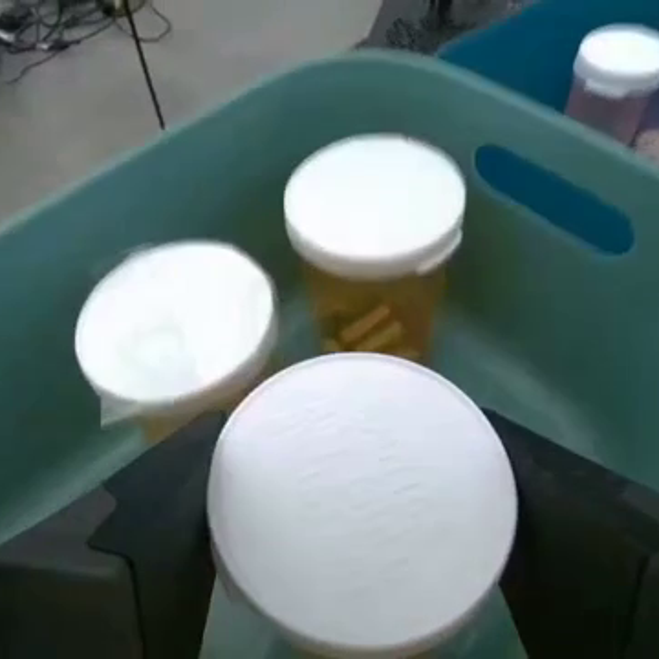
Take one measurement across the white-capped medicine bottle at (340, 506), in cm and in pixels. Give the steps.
Physical span ≈ 4.2 cm
Opposite edges: (207, 506), (517, 506)
Span in pixels = 517 - 207 = 310 px
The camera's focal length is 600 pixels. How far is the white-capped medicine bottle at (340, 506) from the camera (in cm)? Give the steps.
Distance from the camera = focal length × physical span / span in pixels = 600 × 4.2 / 310 = 8.1 cm
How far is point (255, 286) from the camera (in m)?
0.13
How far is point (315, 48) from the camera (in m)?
1.81
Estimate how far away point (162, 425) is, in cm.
12.4
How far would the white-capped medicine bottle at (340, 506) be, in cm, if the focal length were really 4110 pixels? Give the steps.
Distance from the camera = focal length × physical span / span in pixels = 4110 × 4.2 / 310 = 55.7 cm
